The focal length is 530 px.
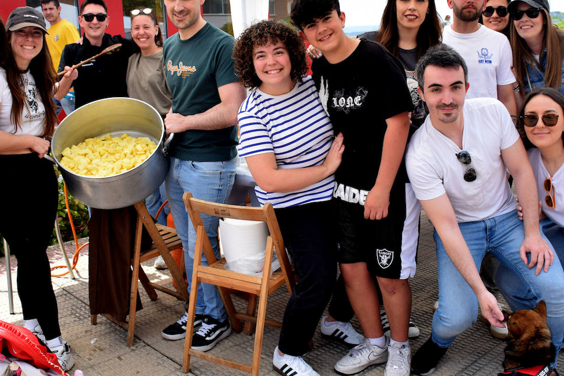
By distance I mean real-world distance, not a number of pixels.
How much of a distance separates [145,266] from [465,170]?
2.85m

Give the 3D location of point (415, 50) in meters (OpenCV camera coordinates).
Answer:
(0.76, -0.78, 2.98)

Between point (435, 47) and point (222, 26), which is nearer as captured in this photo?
point (435, 47)

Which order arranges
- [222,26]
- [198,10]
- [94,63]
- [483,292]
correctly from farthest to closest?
[222,26], [94,63], [198,10], [483,292]

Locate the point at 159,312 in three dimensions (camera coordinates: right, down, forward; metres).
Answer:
(-0.82, 0.83, 3.61)

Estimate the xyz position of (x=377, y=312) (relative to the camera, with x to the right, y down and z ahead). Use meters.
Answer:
(0.50, 0.64, 2.80)

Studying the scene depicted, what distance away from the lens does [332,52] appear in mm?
2502

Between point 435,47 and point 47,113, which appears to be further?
point 47,113

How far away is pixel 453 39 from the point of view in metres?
3.16

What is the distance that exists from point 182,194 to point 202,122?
20.9 inches

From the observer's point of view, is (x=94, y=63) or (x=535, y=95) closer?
(x=535, y=95)

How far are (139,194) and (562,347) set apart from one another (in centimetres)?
240

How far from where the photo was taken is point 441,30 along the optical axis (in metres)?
3.01

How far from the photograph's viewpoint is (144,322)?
11.4ft

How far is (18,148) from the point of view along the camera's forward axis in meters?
2.72

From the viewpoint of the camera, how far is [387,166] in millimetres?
2477

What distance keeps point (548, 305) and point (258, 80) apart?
5.65ft

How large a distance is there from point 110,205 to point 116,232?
523 mm

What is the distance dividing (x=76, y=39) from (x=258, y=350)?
4.98m

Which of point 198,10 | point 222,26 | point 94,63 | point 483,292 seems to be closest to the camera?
point 483,292

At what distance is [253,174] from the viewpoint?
2.56 m

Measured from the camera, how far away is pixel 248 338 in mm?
3212

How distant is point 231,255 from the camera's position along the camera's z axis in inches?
112
